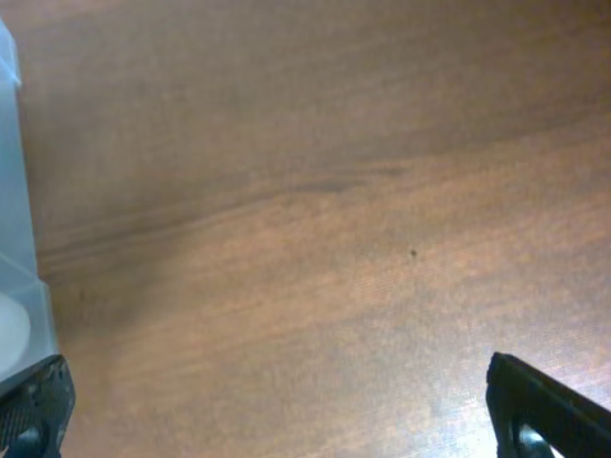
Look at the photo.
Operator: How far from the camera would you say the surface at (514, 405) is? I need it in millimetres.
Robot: 84
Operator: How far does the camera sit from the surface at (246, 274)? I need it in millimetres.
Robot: 316
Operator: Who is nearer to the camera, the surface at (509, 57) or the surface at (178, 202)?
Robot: surface at (178, 202)
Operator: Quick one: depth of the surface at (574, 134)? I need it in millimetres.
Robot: 369
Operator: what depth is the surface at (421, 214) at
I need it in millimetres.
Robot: 339
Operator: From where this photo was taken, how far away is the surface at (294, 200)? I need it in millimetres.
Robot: 339
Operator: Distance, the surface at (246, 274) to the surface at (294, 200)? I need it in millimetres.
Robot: 72
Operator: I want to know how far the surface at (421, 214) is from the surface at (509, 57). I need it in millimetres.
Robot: 185
